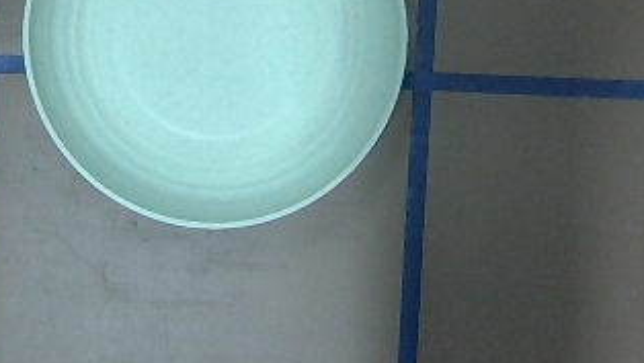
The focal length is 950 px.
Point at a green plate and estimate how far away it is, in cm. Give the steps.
Pixel: (218, 29)
Endpoints: (23, 35), (407, 35)
Apparent span = 407 - 23 = 384 px
Actual span ~ 20.1 cm
Depth = focal length * actual span / apparent span = 950 * 20.1 / 384 = 49.7 cm
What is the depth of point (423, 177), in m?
0.51
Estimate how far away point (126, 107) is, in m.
0.52
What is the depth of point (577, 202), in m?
0.50
